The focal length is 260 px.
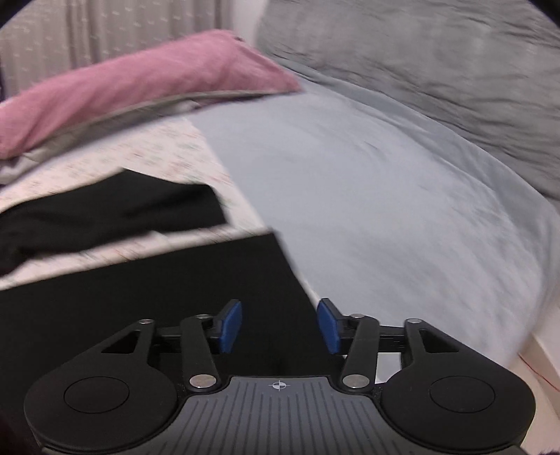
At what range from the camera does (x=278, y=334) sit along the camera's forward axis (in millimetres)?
223

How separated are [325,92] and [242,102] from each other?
0.984ft

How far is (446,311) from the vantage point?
0.240 m

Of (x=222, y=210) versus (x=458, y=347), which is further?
(x=222, y=210)

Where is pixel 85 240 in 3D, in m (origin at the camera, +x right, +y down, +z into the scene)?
(-0.267, -0.004, 0.279)

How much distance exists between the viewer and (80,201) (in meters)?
0.353

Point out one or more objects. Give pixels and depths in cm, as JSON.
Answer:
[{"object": "grey-blue cover", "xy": [384, 210], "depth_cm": 35.7}, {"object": "grey duvet", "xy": [438, 69], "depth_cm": 46.3}]

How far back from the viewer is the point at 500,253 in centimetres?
29.9

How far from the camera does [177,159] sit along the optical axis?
0.436m

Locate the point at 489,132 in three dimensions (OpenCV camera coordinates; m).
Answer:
(0.461, -0.247, 0.405)

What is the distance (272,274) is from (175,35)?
94.93 inches

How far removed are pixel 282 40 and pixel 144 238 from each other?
1.221 m

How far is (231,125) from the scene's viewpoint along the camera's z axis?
1.807ft

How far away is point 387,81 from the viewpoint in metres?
0.616

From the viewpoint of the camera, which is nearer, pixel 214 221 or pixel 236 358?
pixel 236 358

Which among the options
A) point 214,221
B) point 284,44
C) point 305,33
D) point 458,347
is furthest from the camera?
point 284,44

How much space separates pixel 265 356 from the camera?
8.15 inches

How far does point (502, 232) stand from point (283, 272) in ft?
1.260
